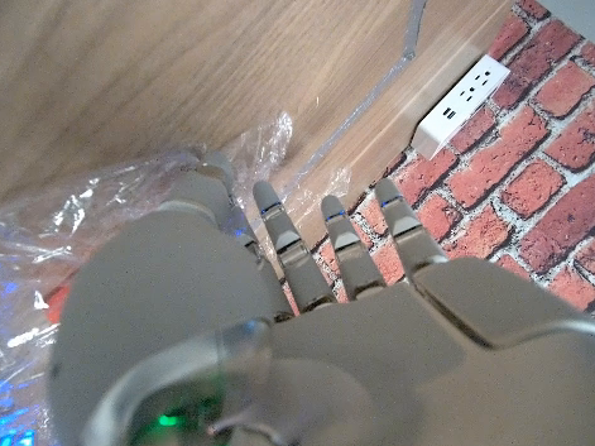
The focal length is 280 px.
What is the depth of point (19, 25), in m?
0.073
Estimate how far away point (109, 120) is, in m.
0.105
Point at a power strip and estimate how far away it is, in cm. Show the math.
Pixel: (456, 108)
Edge pixels: (446, 95), (469, 117)
Apparent span = √((469 − 446)² + (117 − 95)²) = 32 px
Physical span ≈ 4.5 cm
Depth = focal length × physical span / apparent span = 280 × 4.5 / 32 = 39.4 cm
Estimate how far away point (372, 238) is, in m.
0.503
